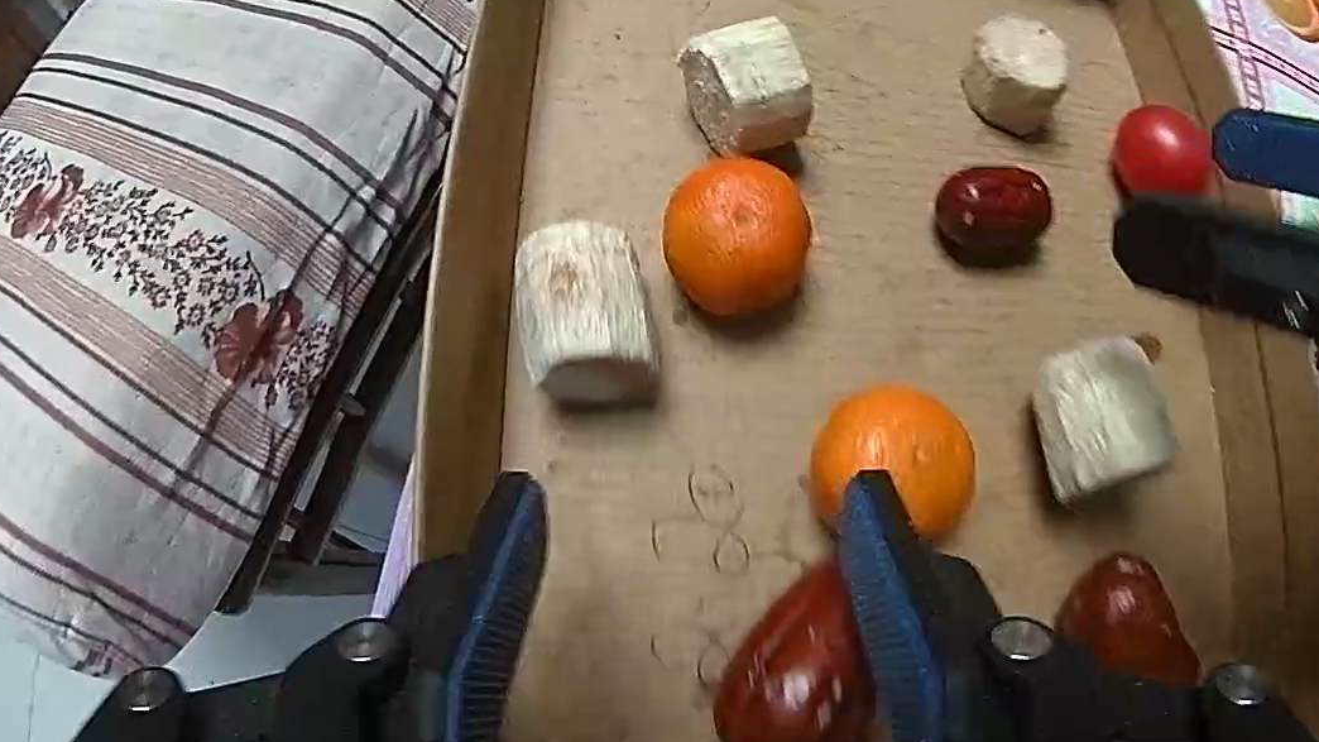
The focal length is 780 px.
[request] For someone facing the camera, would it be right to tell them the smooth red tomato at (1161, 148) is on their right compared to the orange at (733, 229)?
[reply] No
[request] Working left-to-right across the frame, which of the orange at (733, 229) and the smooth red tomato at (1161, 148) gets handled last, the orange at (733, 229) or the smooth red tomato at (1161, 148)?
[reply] The smooth red tomato
